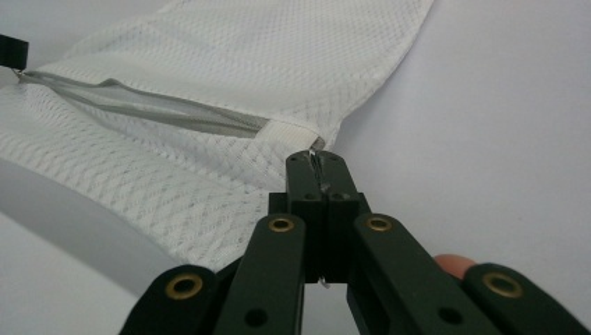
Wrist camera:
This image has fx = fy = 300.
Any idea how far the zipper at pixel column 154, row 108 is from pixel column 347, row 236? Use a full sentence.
The segment joining the zipper at pixel column 154, row 108 and pixel column 347, row 236 has a length of 0.213 metres.
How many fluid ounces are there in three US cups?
There are 24 US fluid ounces in three US cups.
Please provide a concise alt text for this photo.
A black mechanical gripper holds the end of a partly open zipper on a white mesh fabric item against a pale surface.
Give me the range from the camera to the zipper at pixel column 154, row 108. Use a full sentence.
Along the camera's viewing axis, the zipper at pixel column 154, row 108 is 0.239 metres out.
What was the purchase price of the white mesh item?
The purchase price cannot be determined from the photo.
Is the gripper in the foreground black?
Yes, it is black.
